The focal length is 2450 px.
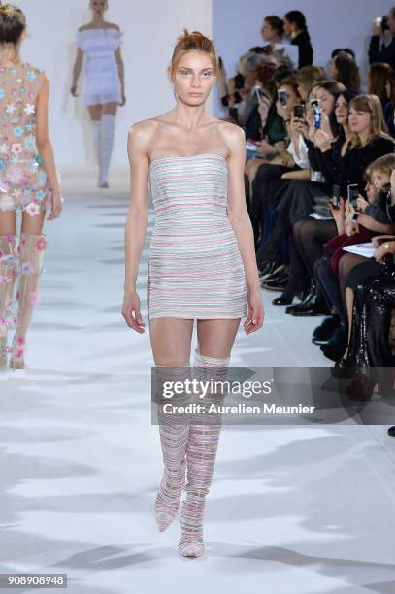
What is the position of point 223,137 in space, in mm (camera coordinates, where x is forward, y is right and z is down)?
(5793, 62, -377)

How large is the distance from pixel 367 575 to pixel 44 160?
3.85 metres

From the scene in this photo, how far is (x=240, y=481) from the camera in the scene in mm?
7094

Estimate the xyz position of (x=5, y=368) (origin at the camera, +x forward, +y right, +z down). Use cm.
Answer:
(990, -78, 29)

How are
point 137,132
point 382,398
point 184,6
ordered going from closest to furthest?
1. point 137,132
2. point 382,398
3. point 184,6

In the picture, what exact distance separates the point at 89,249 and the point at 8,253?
675 cm

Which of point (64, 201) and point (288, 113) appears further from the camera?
point (64, 201)

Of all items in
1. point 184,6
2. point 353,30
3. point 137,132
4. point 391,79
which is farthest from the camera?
point 184,6

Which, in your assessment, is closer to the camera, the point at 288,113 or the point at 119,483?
the point at 119,483

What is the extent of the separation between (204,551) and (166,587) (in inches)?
16.4

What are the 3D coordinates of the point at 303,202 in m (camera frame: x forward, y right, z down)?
(12.26, 0.53, -0.47)

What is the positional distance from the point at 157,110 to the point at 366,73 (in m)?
8.59

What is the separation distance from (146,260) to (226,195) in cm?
992

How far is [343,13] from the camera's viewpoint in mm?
20766

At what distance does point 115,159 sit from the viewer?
28641mm

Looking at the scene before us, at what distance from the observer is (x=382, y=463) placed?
7414mm

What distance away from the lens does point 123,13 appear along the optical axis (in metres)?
28.1

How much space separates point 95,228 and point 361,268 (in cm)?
939

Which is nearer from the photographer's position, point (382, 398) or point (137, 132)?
point (137, 132)

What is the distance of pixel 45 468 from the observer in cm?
735

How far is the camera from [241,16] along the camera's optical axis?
839 inches

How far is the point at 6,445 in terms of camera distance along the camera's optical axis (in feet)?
25.6

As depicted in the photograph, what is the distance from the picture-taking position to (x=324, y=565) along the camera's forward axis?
19.1ft
